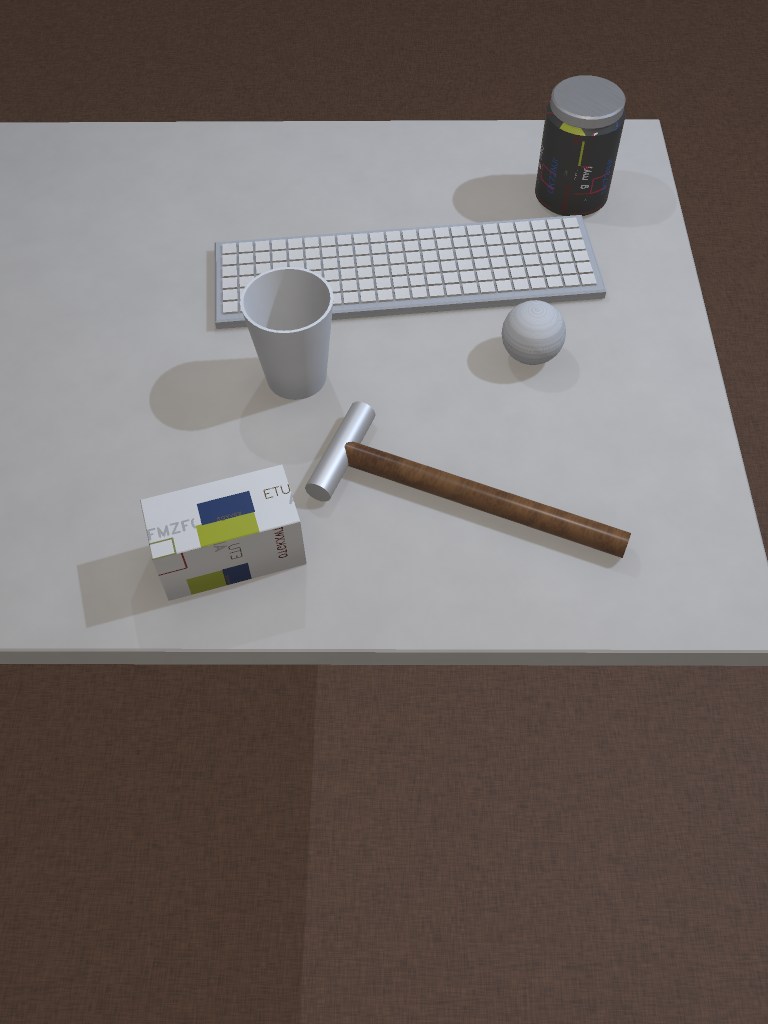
Between the spot at pixel 702,73 and the jar near 580,145, the one closer to the camera is the jar near 580,145.
A straight line from the keyboard near 423,267 to the ball near 533,332 would be 0.185 m long.
The depth offset of the keyboard near 423,267 relative to the box near 223,532 is 0.267 m.
As far as I can tell, the ball near 533,332 is 0.994 m from the camera.
From the viewpoint of this photo, the spot at pixel 714,0 is 2.948 m away.
